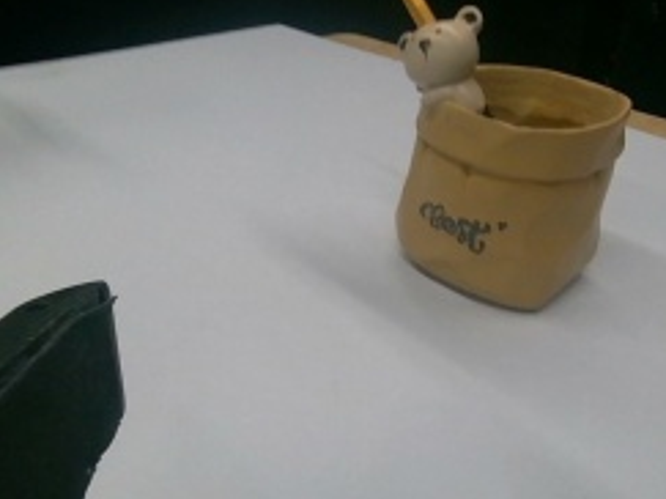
The camera is separated from the spot at pixel <316, 113> by 0.444 metres.
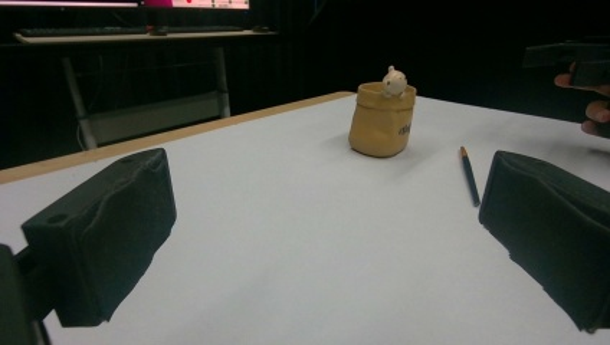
The camera is separated from the spot at pixel <340, 154> by 0.398 metres.
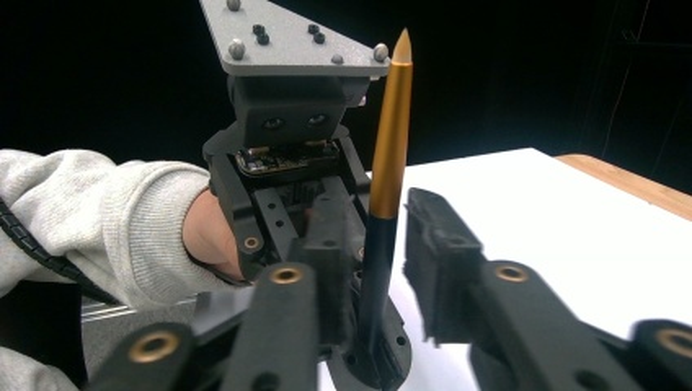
The camera is separated from the spot at pixel <152, 98> by 0.879 metres.
